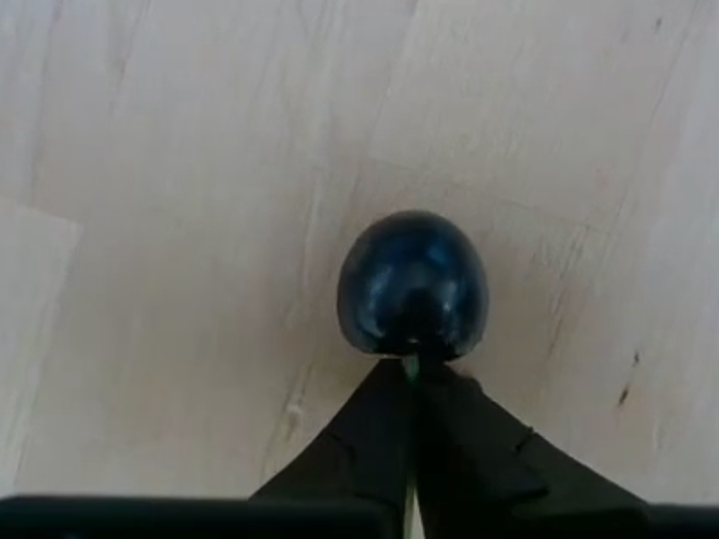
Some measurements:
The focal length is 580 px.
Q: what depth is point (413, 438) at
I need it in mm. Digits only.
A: 81
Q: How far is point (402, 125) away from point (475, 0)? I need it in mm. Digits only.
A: 25
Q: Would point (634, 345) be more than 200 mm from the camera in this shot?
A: no
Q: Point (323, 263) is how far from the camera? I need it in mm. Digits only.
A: 105
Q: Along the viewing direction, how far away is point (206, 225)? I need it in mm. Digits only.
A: 104
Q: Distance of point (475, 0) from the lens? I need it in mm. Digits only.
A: 102
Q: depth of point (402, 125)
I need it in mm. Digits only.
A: 103
